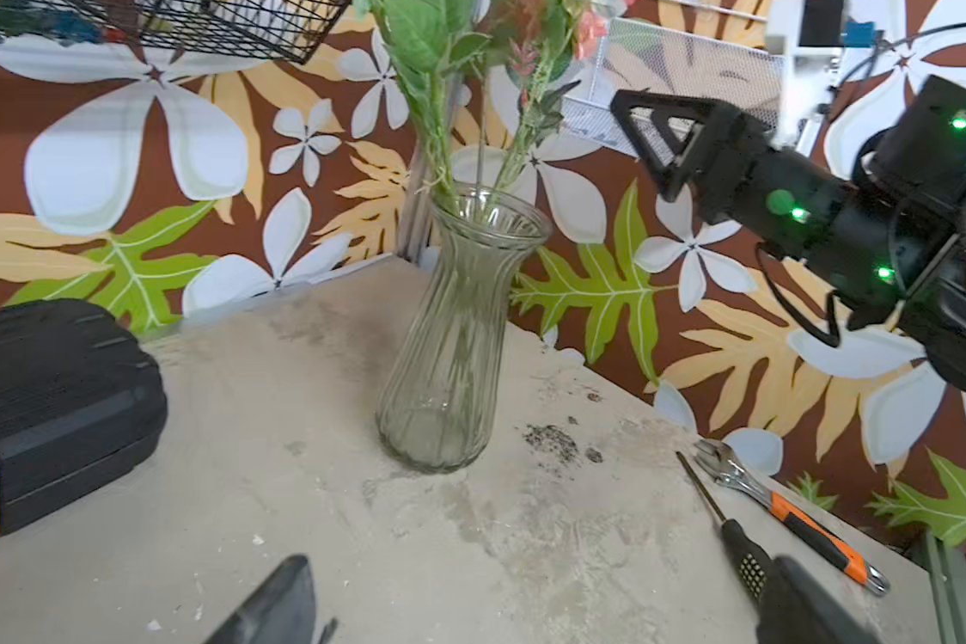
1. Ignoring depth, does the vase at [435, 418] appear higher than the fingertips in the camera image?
yes
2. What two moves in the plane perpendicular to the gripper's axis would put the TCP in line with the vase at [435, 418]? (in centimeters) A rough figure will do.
8 centimeters left, then 23 centimeters down
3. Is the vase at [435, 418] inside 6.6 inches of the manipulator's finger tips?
no
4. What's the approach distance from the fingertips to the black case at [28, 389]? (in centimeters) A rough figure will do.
22 centimeters
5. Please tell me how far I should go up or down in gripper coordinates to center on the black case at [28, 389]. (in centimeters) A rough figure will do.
14 centimeters down
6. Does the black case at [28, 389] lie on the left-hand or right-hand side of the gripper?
left
